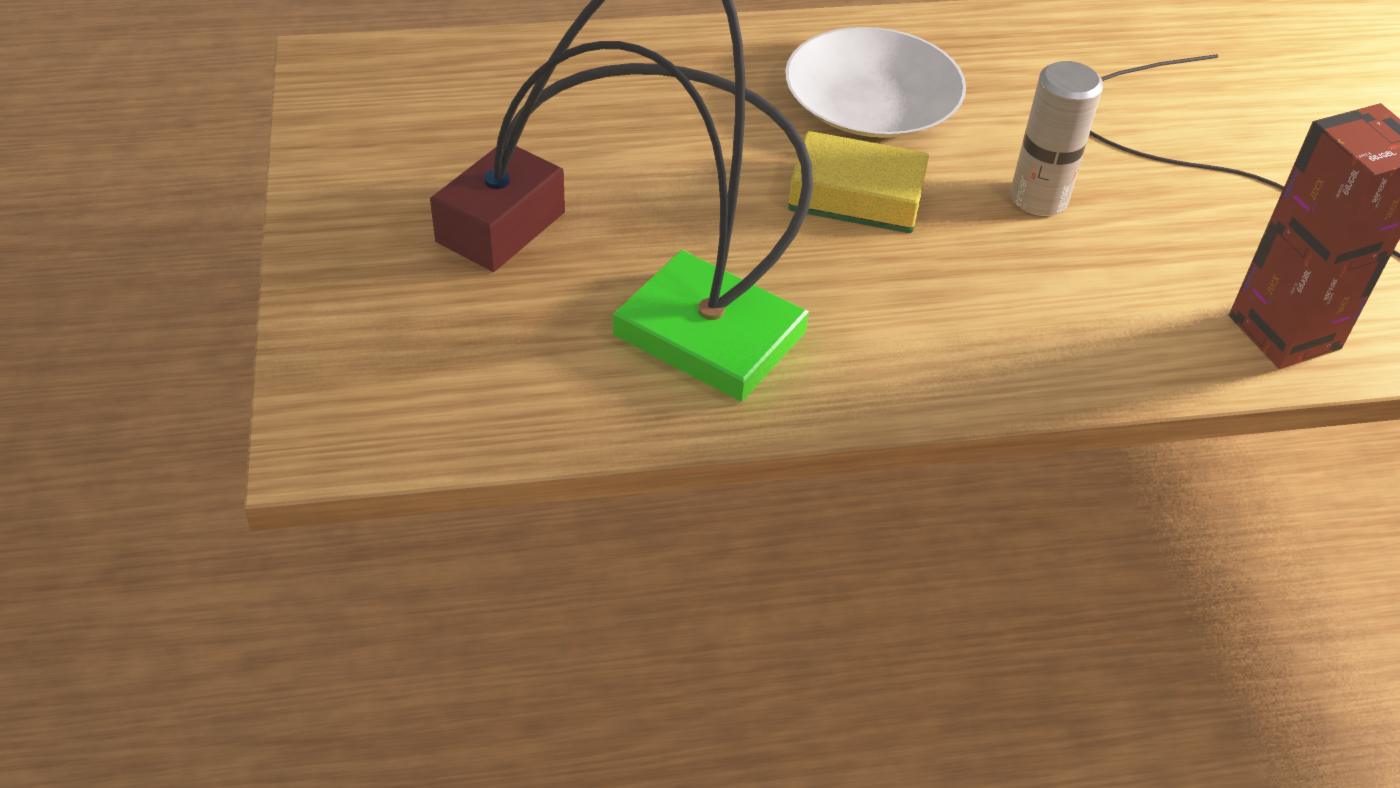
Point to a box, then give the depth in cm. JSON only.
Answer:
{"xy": [1325, 238], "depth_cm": 109.0}

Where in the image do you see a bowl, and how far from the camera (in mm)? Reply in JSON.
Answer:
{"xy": [875, 81], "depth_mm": 1418}

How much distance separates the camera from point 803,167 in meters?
1.141

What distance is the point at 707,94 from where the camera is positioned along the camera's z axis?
139.9 cm

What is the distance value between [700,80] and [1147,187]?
453 millimetres

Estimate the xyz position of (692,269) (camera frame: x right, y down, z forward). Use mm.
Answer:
(-6, -102, 1190)

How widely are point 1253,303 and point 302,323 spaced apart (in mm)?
774

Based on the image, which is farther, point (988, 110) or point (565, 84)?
point (988, 110)

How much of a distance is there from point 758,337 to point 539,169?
25.0cm

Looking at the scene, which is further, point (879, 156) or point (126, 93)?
point (126, 93)

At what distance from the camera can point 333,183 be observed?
1287 mm

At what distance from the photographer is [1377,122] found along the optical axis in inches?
42.15

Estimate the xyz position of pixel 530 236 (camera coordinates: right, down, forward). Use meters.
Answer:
(-0.145, -0.135, 1.239)

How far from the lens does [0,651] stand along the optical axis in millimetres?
1715

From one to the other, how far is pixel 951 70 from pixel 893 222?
22.1 cm

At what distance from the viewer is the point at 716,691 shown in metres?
1.719

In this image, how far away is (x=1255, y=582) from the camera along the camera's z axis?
1.859m

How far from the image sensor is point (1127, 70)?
1449 mm

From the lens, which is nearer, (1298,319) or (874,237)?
(1298,319)
